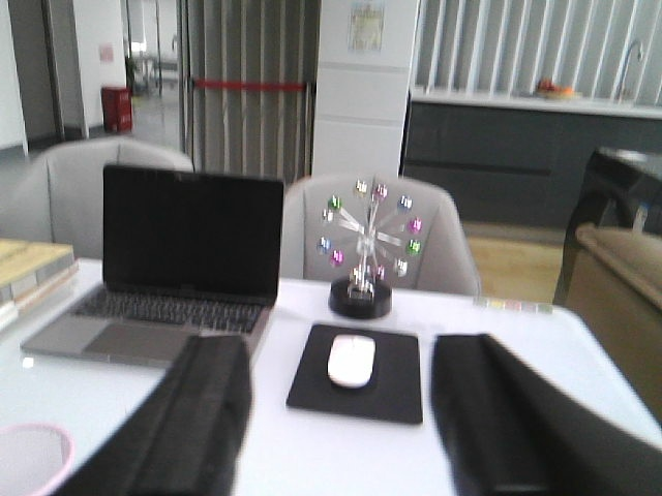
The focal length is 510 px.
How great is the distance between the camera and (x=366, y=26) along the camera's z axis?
3.15 meters

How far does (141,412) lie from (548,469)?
0.213ft

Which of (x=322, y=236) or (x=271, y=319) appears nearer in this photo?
(x=271, y=319)

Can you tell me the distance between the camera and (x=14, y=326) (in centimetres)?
74.3

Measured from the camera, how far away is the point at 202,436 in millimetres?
80

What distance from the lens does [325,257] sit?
43.24 inches

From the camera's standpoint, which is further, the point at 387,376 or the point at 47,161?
the point at 47,161

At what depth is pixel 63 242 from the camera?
122.7 centimetres

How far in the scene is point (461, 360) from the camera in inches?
4.12

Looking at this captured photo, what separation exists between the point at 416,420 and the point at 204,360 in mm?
557

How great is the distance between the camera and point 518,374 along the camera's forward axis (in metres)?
0.09

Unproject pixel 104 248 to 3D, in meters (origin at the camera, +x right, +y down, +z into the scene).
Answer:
(-0.376, 0.021, 0.864)

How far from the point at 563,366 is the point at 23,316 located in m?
0.79

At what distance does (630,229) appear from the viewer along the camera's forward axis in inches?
68.85

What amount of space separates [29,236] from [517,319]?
1.06 metres

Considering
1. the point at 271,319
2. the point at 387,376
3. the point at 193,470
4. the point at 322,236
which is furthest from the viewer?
the point at 322,236

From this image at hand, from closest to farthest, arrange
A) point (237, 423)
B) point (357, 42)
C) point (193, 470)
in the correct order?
1. point (193, 470)
2. point (237, 423)
3. point (357, 42)

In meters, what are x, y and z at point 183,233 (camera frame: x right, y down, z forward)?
(-0.239, -0.005, 0.845)

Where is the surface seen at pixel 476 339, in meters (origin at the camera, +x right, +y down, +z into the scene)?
(0.032, 0.022, 0.110)

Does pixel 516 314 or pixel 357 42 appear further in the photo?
pixel 357 42

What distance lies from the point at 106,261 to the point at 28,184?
0.47 m

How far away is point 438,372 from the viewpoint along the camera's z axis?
0.11 m

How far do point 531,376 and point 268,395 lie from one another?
1.903 ft
